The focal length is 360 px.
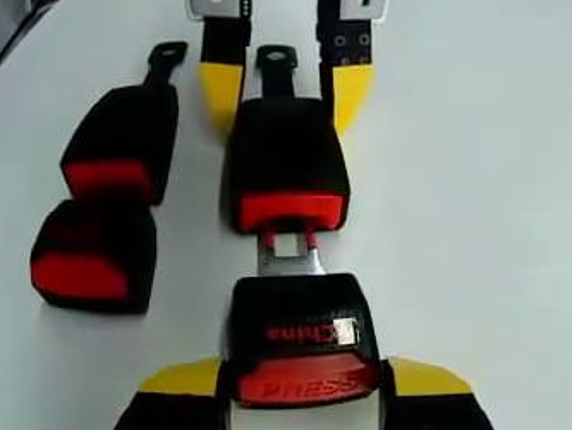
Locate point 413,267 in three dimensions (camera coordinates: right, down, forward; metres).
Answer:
(0.057, 0.024, 0.157)

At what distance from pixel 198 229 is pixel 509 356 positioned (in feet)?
0.504

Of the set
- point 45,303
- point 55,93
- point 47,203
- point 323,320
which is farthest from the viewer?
point 55,93

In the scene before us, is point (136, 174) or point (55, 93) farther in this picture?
point (55, 93)

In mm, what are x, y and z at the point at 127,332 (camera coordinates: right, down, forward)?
(-65, 48, 134)

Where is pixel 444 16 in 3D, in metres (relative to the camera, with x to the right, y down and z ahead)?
(0.165, -0.208, 0.316)

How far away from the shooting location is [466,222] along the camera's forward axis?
0.566 ft

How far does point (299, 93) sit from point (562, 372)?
0.219 m

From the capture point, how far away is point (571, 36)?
0.348 meters

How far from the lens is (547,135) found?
0.722ft

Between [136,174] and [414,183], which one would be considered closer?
[136,174]

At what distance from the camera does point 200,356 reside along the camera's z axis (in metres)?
0.131

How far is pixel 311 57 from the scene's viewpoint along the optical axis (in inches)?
9.83

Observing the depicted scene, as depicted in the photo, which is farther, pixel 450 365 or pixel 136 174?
pixel 136 174

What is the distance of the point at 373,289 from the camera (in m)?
0.150

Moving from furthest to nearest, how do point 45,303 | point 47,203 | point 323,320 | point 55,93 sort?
1. point 55,93
2. point 47,203
3. point 45,303
4. point 323,320

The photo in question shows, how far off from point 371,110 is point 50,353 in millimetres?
220

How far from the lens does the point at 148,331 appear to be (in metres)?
0.135

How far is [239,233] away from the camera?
0.536ft

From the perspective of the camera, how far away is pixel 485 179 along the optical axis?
7.50 inches

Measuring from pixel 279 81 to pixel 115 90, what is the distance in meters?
0.098

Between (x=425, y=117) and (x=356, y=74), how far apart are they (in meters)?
0.078
